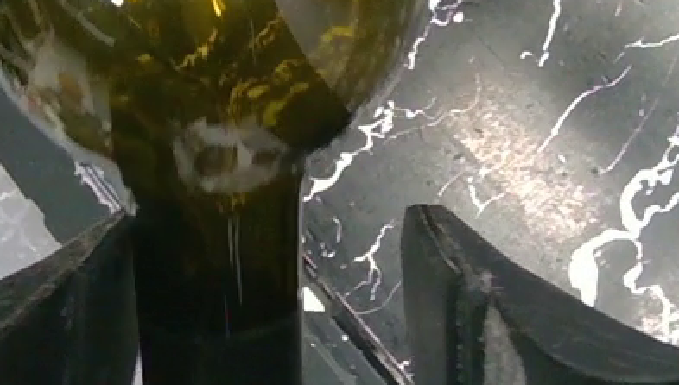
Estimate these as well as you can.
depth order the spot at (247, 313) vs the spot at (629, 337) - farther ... The spot at (247, 313).
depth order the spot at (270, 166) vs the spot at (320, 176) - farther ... The spot at (320, 176).
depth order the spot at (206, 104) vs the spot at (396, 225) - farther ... The spot at (396, 225).
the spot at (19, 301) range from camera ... 91 mm.
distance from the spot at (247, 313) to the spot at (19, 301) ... 36 mm.
